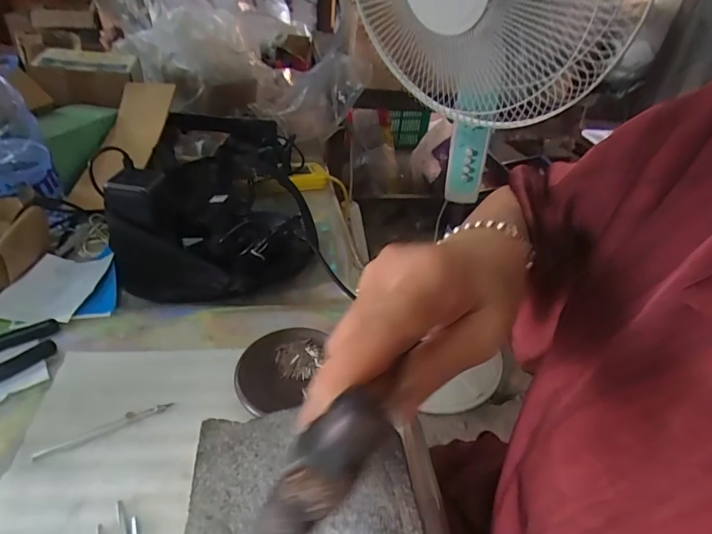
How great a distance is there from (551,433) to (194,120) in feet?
2.576

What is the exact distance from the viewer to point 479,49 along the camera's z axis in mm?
590

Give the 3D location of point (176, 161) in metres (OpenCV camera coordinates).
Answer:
(-0.295, -0.172, 0.742)

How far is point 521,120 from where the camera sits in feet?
2.135

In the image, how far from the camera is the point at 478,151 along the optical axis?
82.1cm

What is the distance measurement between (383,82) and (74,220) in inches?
24.64

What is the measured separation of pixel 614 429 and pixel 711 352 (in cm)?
5.7

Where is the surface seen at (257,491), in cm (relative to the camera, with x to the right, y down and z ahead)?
(-6.6, 15.1, 30.4)

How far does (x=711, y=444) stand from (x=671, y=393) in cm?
2.5

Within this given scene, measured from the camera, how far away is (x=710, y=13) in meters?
0.763

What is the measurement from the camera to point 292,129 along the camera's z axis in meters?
0.913

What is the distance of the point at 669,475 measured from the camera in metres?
0.198

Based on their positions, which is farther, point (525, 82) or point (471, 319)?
point (525, 82)

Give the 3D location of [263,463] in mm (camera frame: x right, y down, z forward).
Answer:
(-66, 140, 322)

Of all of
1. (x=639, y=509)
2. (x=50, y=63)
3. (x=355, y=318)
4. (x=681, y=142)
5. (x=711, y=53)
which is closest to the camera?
(x=355, y=318)

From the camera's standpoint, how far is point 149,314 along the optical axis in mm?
506

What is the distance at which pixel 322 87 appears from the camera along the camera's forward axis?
87.5cm

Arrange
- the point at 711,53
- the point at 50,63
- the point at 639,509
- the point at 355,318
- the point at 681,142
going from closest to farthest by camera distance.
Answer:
1. the point at 355,318
2. the point at 639,509
3. the point at 681,142
4. the point at 711,53
5. the point at 50,63

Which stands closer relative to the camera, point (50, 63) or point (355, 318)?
point (355, 318)

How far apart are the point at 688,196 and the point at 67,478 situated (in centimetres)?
45.8

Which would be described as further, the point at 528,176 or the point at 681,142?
the point at 528,176

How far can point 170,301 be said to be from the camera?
529 mm

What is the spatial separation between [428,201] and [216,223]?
3.348 ft
